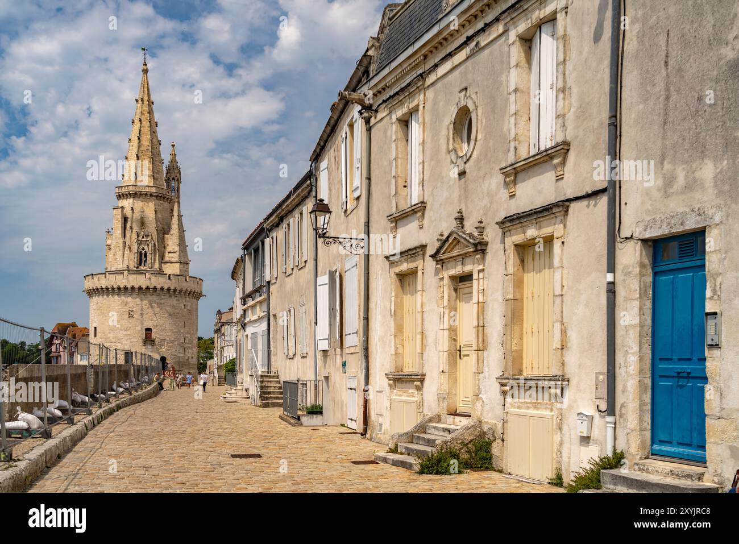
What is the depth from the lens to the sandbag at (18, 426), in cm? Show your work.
Edge pixels: (5, 425), (28, 425)
True size across the view ≈ 31.3 cm
Apparent size = 28 - 5 = 23 px
Focal length ≈ 770 px
Depth = focal length · true size / apparent size = 770 · 31.3 / 23 = 1047.9 cm
